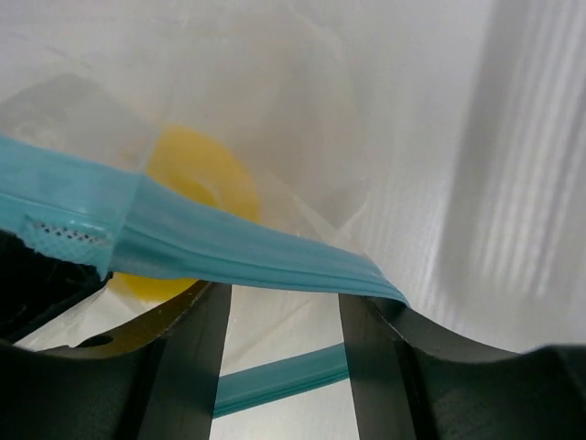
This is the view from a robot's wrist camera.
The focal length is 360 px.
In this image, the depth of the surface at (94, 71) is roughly 22.7 cm.
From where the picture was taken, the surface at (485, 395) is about 4.6 cm away.
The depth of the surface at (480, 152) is 18.8 cm.
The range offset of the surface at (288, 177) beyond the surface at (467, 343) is 13.5 cm.
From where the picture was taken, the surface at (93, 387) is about 4.8 cm away.
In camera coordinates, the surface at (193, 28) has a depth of 21.2 cm.
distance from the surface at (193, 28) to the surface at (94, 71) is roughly 7.1 cm
